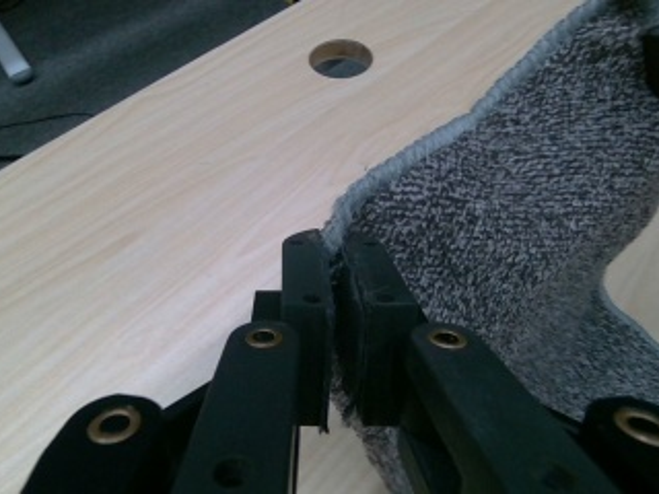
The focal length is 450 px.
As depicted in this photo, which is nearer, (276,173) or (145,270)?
(145,270)

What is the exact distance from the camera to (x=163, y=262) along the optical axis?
9.93 inches

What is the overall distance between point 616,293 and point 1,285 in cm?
34.0

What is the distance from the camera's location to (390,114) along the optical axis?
1.048 feet

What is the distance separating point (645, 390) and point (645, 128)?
12.8 centimetres

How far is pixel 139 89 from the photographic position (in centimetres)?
127.5

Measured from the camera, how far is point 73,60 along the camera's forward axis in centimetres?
134.9

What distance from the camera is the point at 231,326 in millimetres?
232

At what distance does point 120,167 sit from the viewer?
0.29 m

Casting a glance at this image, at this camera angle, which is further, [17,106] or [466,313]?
[17,106]

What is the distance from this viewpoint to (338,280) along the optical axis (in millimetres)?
99

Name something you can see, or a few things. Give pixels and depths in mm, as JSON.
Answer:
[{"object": "cloth", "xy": [513, 196], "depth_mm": 139}]

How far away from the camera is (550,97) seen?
0.449ft

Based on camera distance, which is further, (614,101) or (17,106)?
(17,106)

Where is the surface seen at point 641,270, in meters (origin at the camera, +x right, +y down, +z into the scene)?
(0.167, 0.013, 0.254)

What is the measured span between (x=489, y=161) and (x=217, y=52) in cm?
29.3

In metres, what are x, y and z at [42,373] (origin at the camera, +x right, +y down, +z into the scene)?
(-0.147, 0.065, 0.216)

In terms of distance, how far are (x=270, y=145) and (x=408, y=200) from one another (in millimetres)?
207
